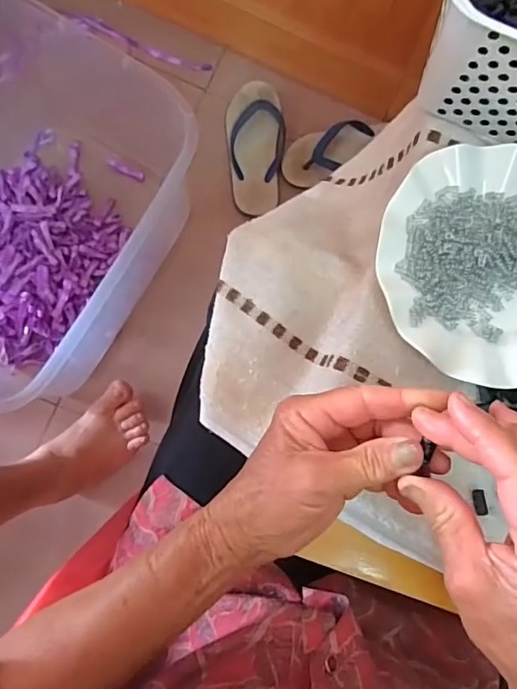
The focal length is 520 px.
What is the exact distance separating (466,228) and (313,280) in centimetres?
12.9

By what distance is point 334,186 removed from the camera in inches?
21.50

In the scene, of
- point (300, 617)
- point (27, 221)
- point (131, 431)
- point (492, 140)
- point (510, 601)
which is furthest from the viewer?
point (27, 221)

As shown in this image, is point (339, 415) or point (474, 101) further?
point (474, 101)

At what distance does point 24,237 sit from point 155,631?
0.699m

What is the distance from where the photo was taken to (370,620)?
420mm

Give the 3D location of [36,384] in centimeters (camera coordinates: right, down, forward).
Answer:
(-25.1, 4.8, 62.8)

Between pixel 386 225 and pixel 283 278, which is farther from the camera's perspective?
pixel 283 278

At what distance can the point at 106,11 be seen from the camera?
0.987 m

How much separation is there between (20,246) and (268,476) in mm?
702

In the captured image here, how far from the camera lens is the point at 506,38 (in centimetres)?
31.5

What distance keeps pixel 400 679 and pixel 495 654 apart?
7.20 inches

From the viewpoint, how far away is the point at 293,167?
2.978ft

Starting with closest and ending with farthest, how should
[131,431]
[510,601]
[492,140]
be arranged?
[510,601] < [492,140] < [131,431]

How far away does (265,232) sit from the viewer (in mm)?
479

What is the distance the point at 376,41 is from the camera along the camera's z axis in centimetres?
87.6

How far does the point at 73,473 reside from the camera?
29.33 inches

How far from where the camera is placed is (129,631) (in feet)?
0.958

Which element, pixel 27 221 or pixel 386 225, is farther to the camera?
pixel 27 221

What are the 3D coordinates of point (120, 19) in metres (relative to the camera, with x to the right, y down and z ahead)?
(-0.239, -0.578, 0.988)

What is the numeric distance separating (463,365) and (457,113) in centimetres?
19.7

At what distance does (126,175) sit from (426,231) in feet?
2.108

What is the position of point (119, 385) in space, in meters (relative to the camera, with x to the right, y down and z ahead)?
(-0.186, 0.058, 0.734)
